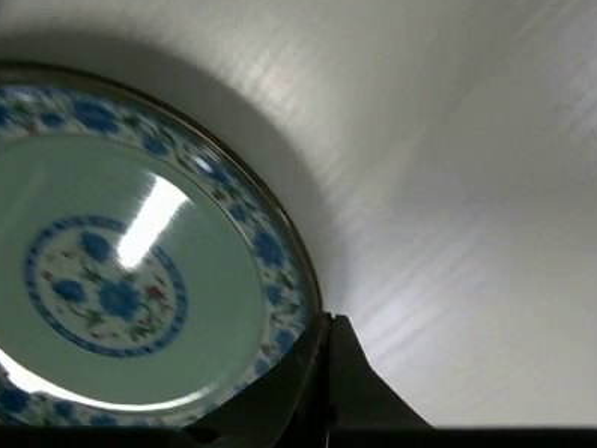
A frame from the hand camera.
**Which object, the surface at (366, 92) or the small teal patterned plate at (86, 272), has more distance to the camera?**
small teal patterned plate at (86, 272)

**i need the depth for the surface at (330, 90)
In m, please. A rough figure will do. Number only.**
0.16

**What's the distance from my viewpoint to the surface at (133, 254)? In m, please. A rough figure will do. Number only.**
0.19

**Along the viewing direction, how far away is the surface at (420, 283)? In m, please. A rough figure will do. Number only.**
0.18

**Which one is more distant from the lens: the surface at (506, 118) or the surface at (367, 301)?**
surface at (367, 301)

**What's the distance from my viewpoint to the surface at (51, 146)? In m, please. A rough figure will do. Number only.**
0.17

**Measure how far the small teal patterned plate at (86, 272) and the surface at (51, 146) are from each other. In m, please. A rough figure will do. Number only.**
0.04

